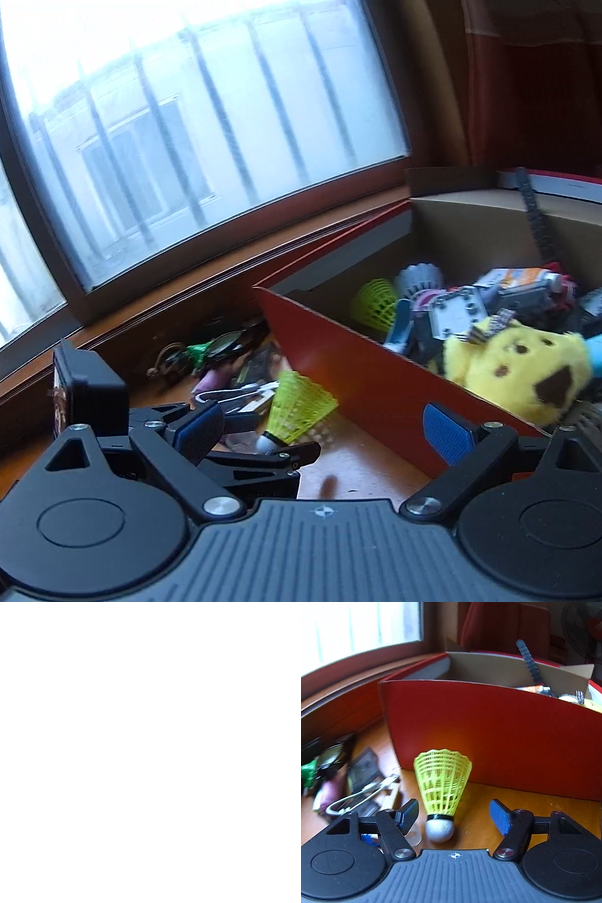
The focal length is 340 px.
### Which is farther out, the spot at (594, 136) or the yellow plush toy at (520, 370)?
spot at (594, 136)

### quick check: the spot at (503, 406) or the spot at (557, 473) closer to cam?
spot at (557, 473)

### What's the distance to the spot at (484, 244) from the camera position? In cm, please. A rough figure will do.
36

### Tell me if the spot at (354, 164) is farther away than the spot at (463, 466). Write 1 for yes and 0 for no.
1

